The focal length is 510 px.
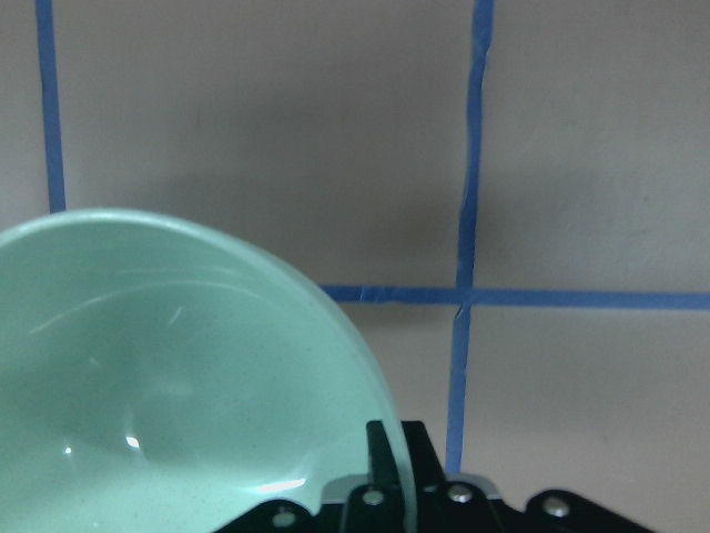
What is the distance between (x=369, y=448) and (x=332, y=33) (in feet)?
0.752

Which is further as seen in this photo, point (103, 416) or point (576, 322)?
point (576, 322)

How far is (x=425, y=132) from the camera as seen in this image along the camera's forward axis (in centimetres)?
29.0

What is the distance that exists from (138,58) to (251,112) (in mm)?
71

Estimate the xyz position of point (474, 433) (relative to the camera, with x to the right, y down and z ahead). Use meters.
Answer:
(0.070, 0.103, 0.315)

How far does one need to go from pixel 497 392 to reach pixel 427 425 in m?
0.047

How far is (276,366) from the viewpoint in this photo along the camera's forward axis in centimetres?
18.0

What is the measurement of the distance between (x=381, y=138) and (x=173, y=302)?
162 mm

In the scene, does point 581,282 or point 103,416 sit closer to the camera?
point 103,416

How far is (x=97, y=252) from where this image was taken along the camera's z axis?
0.509ft

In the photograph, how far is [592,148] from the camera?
11.33 inches

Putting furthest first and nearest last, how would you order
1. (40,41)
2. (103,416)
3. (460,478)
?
1. (40,41)
2. (103,416)
3. (460,478)

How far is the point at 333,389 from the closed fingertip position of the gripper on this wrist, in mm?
30

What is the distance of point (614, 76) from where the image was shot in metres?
0.282

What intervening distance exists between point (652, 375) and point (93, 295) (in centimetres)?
30.1

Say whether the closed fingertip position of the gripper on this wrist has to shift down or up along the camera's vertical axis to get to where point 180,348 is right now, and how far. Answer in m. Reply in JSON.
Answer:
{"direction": "up", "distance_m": 0.029}

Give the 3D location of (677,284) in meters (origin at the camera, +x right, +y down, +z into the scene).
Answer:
(0.184, 0.011, 0.297)

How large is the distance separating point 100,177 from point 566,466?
1.082ft

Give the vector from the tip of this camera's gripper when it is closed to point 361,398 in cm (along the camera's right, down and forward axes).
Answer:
(-1.1, -1.5, 0.7)

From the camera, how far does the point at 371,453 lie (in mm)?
137

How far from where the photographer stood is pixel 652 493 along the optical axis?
31.6cm

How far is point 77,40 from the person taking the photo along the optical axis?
11.39 inches

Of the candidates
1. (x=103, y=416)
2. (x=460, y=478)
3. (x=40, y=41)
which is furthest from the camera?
(x=40, y=41)

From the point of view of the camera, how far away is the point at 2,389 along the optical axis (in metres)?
0.163

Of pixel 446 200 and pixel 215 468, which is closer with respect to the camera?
pixel 215 468

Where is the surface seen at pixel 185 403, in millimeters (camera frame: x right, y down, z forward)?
(-62, 49, 184)

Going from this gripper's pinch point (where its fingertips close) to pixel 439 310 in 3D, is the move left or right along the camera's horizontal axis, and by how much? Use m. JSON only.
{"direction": "right", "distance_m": 0.036}
